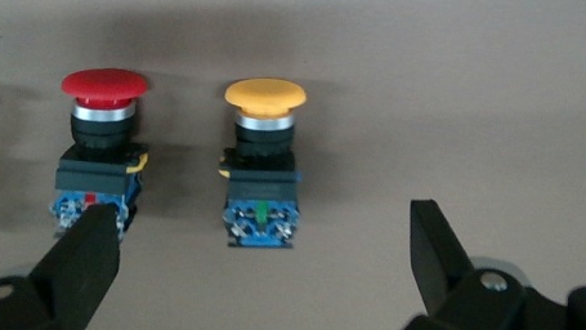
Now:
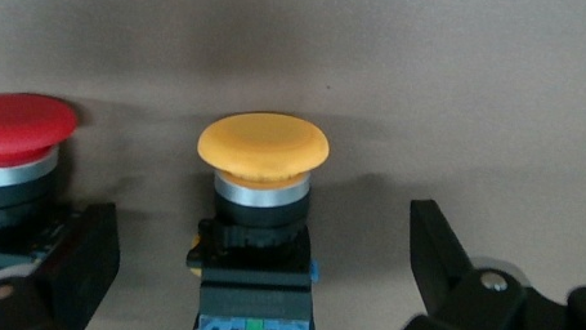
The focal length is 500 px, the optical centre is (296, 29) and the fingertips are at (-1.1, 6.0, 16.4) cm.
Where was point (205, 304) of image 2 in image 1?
[231, 193]
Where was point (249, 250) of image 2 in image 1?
[258, 157]
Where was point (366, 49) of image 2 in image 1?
[330, 38]
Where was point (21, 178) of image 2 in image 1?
[115, 118]
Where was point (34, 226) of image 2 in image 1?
[122, 150]
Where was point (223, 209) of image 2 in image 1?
[241, 133]
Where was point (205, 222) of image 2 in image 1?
[228, 149]
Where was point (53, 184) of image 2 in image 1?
[132, 125]
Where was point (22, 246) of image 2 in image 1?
[117, 159]
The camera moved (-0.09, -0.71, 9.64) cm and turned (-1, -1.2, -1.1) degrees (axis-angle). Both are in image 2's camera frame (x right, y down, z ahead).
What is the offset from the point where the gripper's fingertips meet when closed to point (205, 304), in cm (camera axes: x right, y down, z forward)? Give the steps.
Same point in image 1: (231, 193)
Lens distortion: small
Without the rotation = (231, 193) rotated by (1, 1.2, 1.1) degrees = (239, 182)
Disparity in y = 182 − 304 = -122 px
Pixels from centre = 182 − 29 = 153 px
Depth = (focal length × move down − pixels from centre × move ahead) / disparity = (500 × (-0.71) − 153 × 9.64) / (-122) = (-355 − 1474.92) / (-122) = -1829.92 / (-122) = 15.0 cm
Right of the camera = (x − centre x) × depth / focal length = (205 − 296) × 15.0 / 500 = -2.7 cm
Down from the camera = (y − centre y) × depth / focal length = (304 − 29) × 15.0 / 500 = 8.2 cm
Offset = (right, down, depth) − fingertips = (-2.7, 8.2, 15.0) − (-1.1, 6.0, 16.4) = (-1.6, 2.2, -1.4) cm
Would the fingertips close on that exact spot? no
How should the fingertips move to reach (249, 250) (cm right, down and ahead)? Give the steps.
Same point in image 1: (258, 157)
Lens distortion: small
Without the rotation = (258, 157) rotated by (1, 1.2, 1.1) degrees = (266, 147)
Disparity in y = 147 − 250 = -103 px
Pixels from centre = 147 − 29 = 118 px
Depth = (focal length × move down − pixels from centre × move ahead) / disparity = (500 × (-0.71) − 118 × 9.64) / (-103) = (-355 − 1137.52) / (-103) = -1492.52 / (-103) = 14.5 cm
Right of the camera = (x − centre x) × depth / focal length = (249 − 296) × 14.5 / 500 = -1.4 cm
Down from the camera = (y − centre y) × depth / focal length = (250 − 29) × 14.5 / 500 = 6.4 cm
Offset = (right, down, depth) − fingertips = (-1.4, 6.4, 14.5) − (-1.1, 6.0, 16.4) = (-0.3, 0.4, -1.9) cm
Would the fingertips close on that exact spot? yes
